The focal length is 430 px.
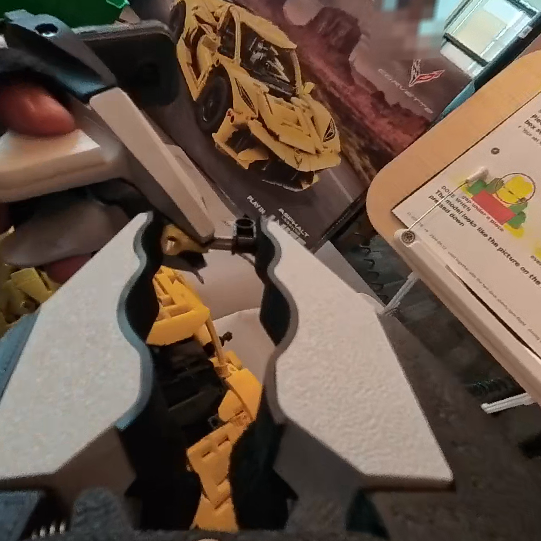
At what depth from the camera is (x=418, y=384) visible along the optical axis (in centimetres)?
8.2

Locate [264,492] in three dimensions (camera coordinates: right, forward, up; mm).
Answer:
(-3, 145, -74)

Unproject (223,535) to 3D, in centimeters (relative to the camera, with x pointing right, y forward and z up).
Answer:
(-0.6, 5.2, -3.2)

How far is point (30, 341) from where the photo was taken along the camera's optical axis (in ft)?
0.266

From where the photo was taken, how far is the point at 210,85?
0.542 metres

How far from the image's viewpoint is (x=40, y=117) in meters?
0.132

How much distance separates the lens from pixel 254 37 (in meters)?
0.510

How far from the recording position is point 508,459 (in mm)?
71

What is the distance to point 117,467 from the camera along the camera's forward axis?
2.63 inches

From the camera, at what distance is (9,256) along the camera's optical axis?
14.8 centimetres

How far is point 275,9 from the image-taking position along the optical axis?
19.51 inches
